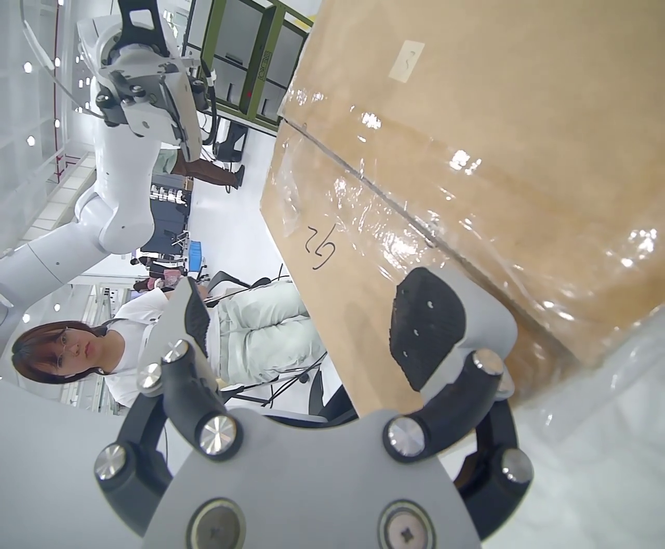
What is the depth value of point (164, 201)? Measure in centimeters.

503.2

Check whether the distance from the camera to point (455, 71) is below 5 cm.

No.

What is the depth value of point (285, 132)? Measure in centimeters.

26.2

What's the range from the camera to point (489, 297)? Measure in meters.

0.081

